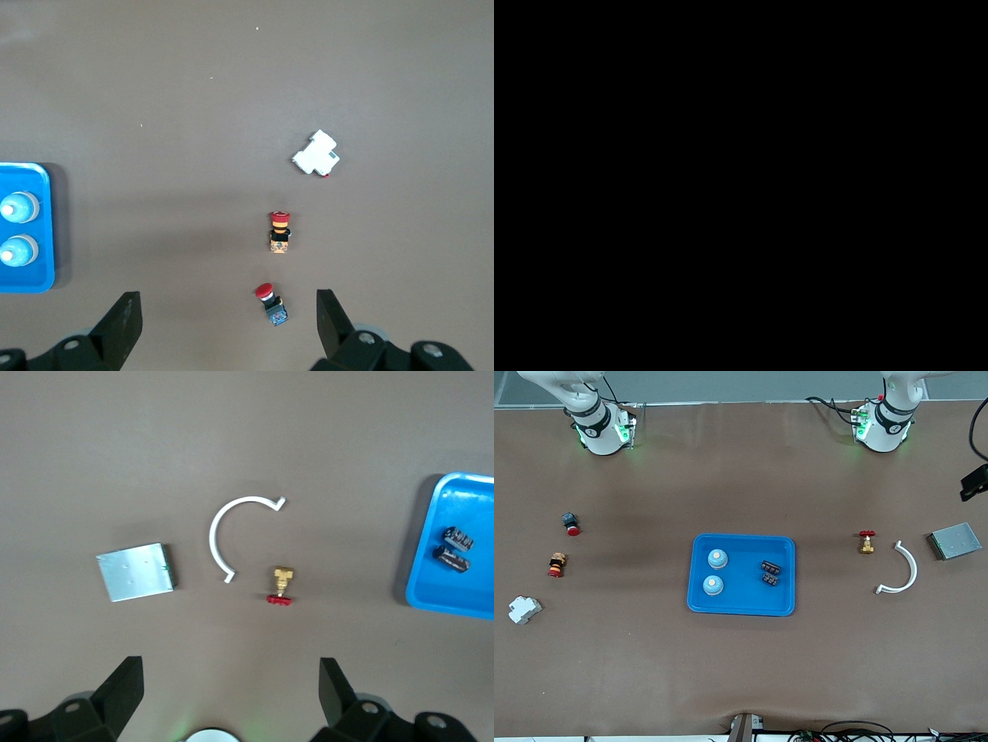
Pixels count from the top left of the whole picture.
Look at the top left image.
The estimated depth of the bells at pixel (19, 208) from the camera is 22.6 inches.
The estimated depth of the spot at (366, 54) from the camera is 22.3 inches.
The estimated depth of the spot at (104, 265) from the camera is 24.4 inches.
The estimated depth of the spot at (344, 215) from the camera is 23.5 inches.
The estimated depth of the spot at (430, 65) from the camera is 22.2 inches.
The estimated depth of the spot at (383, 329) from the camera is 24.3 inches.
